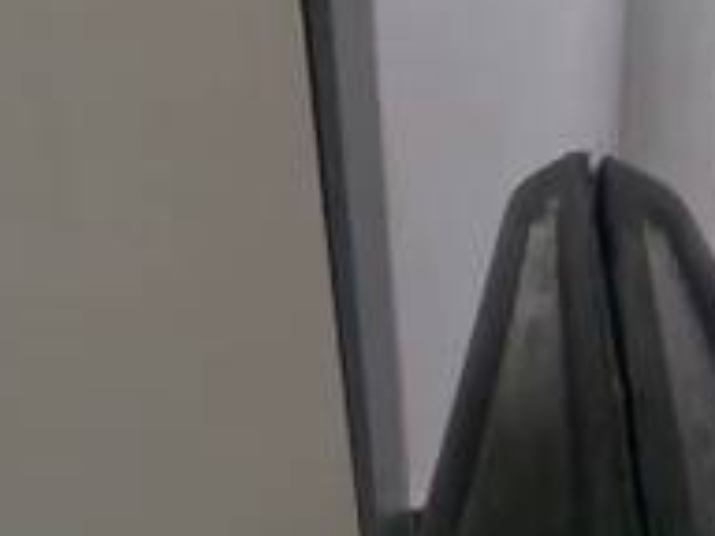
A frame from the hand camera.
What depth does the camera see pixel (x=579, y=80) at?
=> 79.3 cm
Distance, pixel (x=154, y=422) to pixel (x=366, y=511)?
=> 12.8 cm
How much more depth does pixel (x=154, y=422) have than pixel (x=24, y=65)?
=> 11.7 cm
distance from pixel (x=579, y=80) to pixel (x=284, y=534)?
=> 34.9 cm
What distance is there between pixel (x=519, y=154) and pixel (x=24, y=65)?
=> 40.4 cm
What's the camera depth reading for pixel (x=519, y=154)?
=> 83.0 cm
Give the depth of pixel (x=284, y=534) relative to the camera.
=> 67.6 cm
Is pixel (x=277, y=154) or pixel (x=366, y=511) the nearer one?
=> pixel (x=277, y=154)
